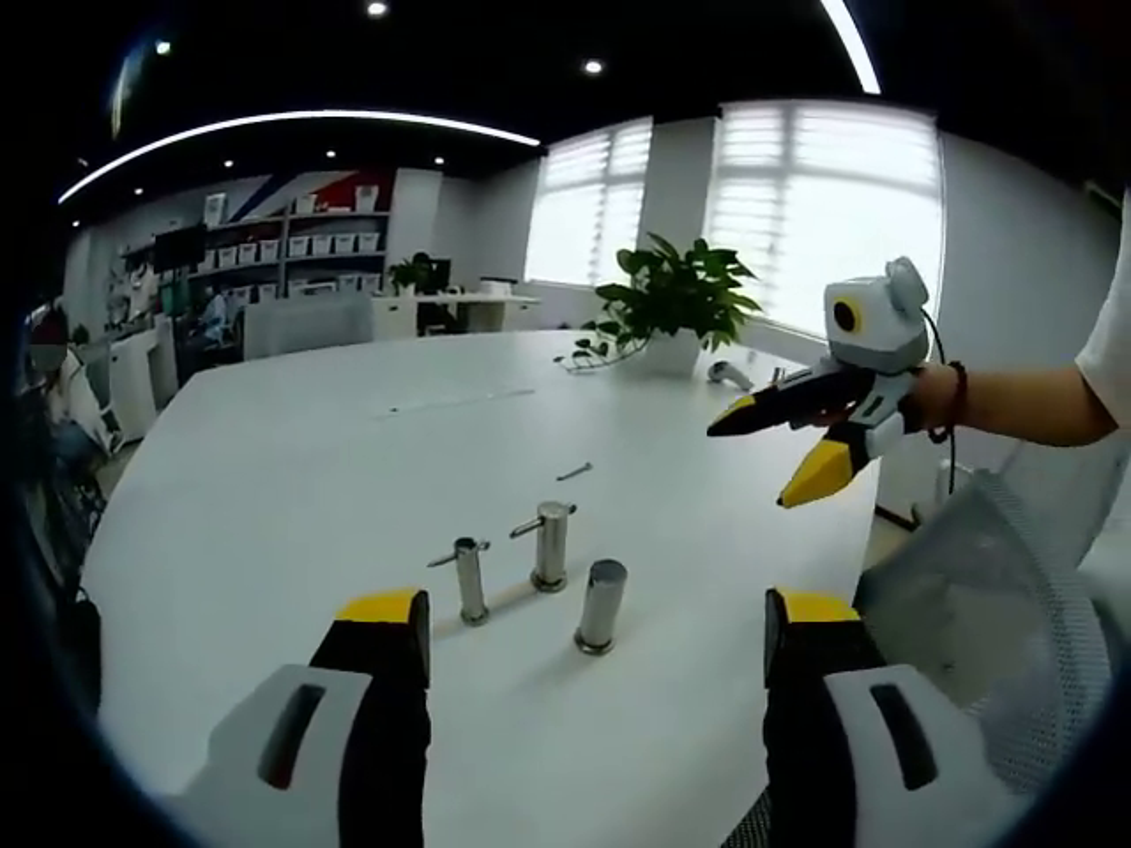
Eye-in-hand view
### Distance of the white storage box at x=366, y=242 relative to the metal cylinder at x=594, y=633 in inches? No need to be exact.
Between the metal cylinder at x=594, y=633 and the white storage box at x=366, y=242, the distance is 211 inches.

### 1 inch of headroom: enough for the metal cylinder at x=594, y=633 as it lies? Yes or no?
No.

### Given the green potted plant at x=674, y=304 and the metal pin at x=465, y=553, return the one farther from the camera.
Of the two, the green potted plant at x=674, y=304 and the metal pin at x=465, y=553, the farther is the green potted plant.

